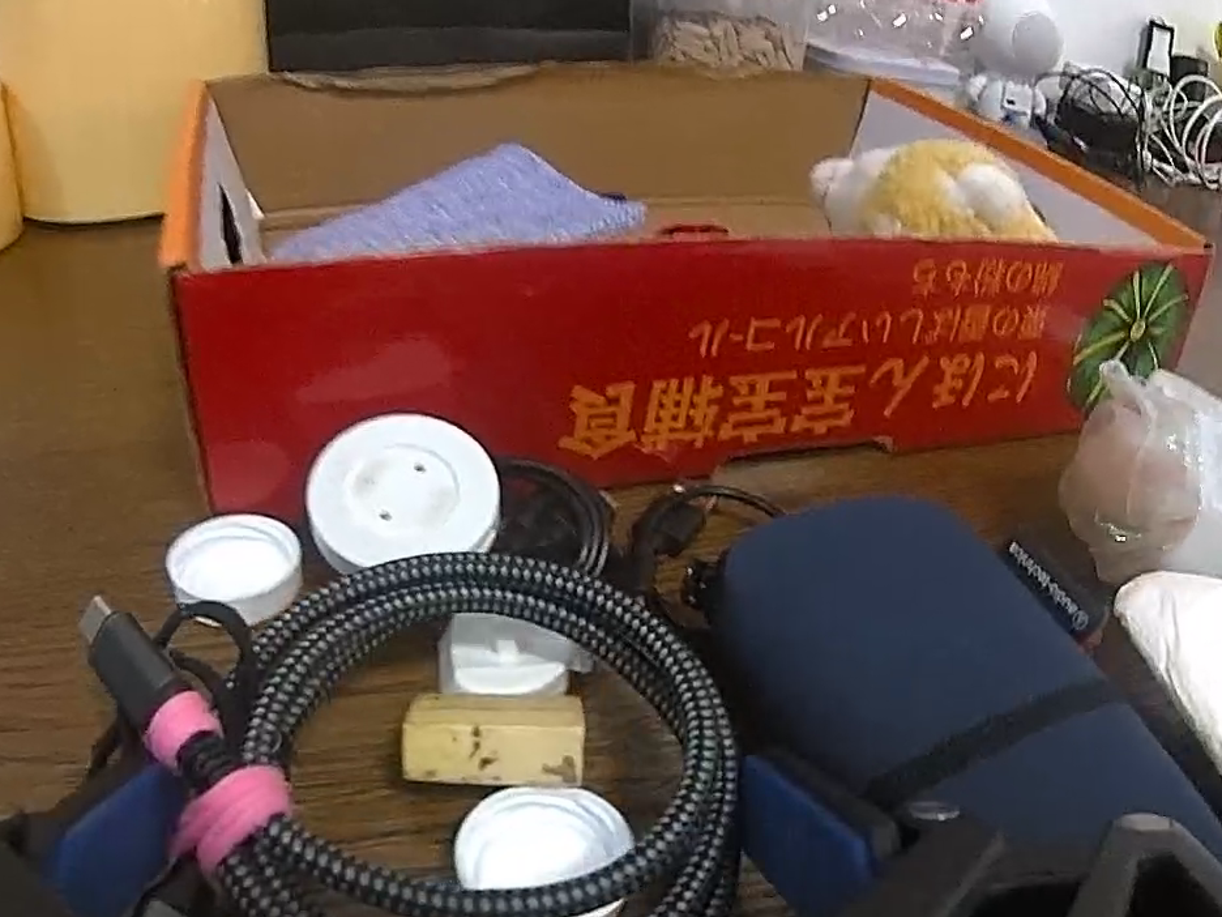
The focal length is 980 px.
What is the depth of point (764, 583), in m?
0.182
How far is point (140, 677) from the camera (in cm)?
14.5
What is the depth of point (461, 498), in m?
0.206
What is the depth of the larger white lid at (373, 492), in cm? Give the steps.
Physical size ≈ 4.1 cm
Endpoints: (307, 503), (495, 472)
Size in the image = sqrt((495 - 307)^2 + (503 - 472)^2) = 191 px
Distance = focal length * physical size / size in the image = 980 * 4.1 / 191 = 21.0 cm
